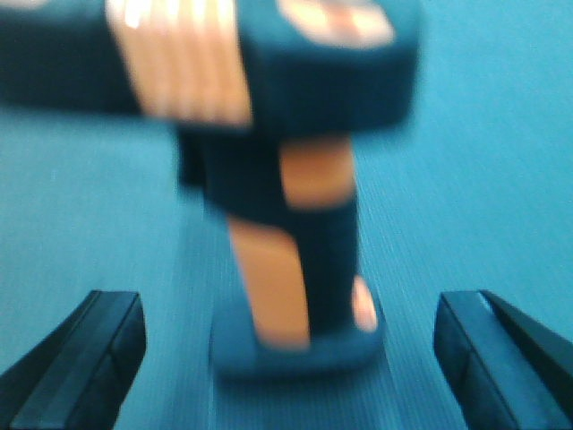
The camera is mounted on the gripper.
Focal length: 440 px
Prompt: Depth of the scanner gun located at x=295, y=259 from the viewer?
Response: The camera is separated from the scanner gun located at x=295, y=259 by 5.0 inches.

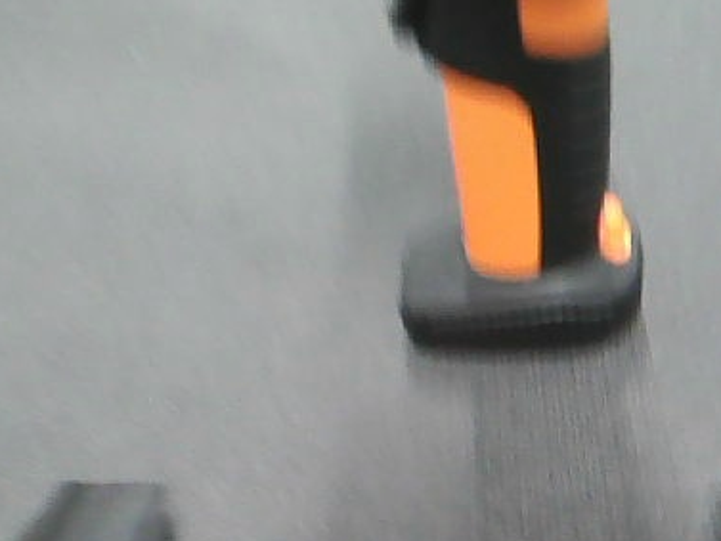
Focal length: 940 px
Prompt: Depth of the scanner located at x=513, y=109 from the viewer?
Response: The camera is separated from the scanner located at x=513, y=109 by 9.3 inches.

